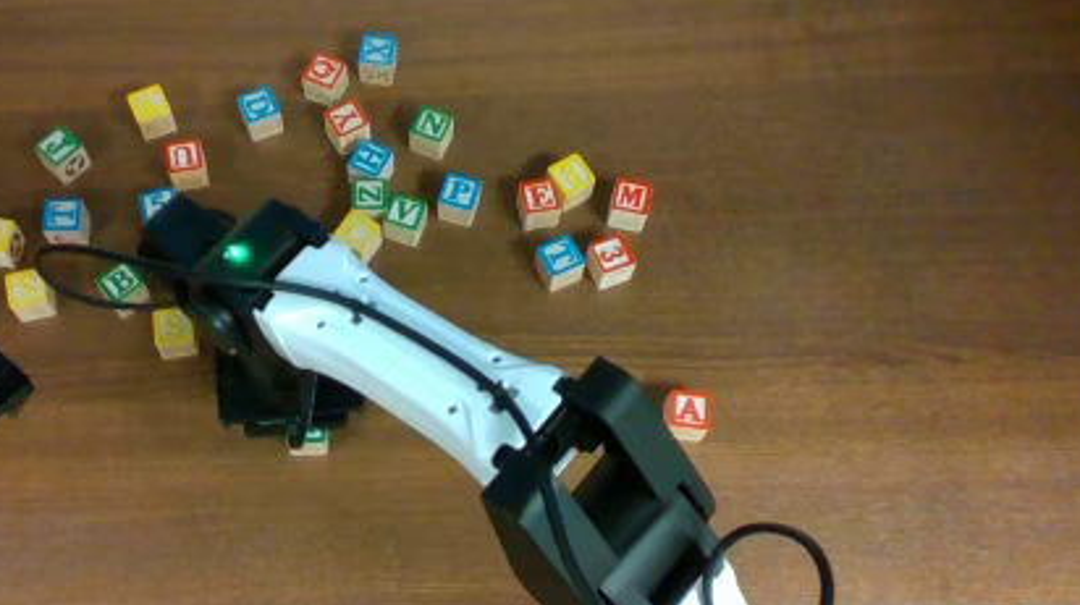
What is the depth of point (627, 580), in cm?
57.3
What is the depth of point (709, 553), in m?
0.596
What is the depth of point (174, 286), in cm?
76.2
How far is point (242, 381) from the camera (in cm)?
83.0
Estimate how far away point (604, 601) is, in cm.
56.5
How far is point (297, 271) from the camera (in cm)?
64.7
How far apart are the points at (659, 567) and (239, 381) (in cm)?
35.3
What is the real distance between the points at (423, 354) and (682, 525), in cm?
15.2
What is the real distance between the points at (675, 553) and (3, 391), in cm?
39.7
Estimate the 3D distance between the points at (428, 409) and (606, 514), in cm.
10.1
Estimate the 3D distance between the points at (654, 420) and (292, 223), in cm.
23.1
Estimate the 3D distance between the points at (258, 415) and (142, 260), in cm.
13.3
